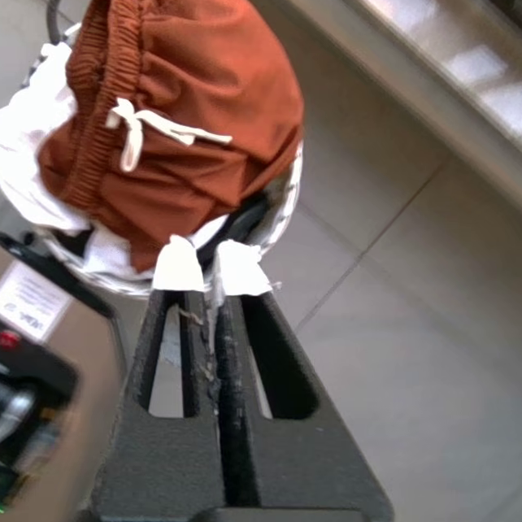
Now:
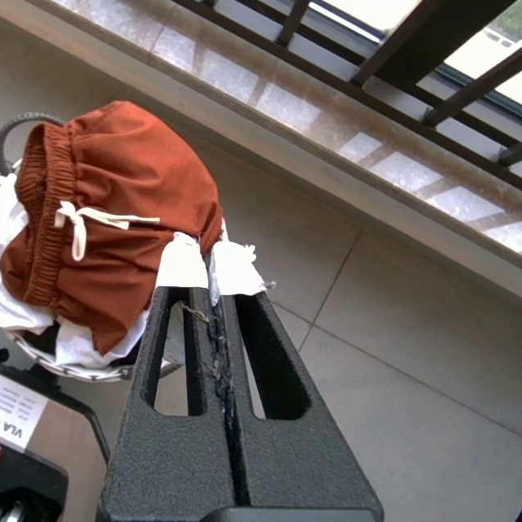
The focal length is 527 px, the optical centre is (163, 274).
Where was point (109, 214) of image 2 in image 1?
[172, 122]
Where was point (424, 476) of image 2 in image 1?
[433, 424]
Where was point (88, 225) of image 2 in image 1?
[145, 133]
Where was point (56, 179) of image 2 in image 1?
[116, 70]
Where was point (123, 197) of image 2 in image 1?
[193, 104]
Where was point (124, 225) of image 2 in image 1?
[188, 140]
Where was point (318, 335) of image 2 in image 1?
[365, 268]
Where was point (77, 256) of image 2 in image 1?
[127, 166]
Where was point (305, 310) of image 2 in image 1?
[358, 238]
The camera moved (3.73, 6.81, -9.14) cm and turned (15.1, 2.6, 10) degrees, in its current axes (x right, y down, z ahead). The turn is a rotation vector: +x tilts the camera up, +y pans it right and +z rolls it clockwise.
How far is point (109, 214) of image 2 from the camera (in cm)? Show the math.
Same point in image 1: (172, 122)
Lens distortion: small
Corrected for the turn = (172, 122) rotated by (-15.1, -2.6, -10) degrees = (135, 267)
Shift in y = 267 - 214 = 53 px
Pixels from centre = 267 - 274 = -7 px
Depth = (focal length * move down - pixels from centre * move ahead) / shift = (527 * 6.81 - (-7) * (-9.14)) / 53 = (3588.87 - 63.98) / 53 = 3524.89 / 53 = 66.5 cm
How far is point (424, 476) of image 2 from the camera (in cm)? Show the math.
Same point in image 1: (433, 424)
Lens distortion: small
Corrected for the turn = (433, 424) rotated by (-15.1, -2.6, -10) degrees = (466, 529)
Shift in y = 529 - 476 = 53 px
Pixels from centre = 529 - 274 = 255 px
Depth = (focal length * move down - pixels from centre * move ahead) / shift = (527 * 6.81 - 255 * (-9.14)) / 53 = (3588.87 - (-2330.7)) / 53 = 5919.57 / 53 = 111.7 cm
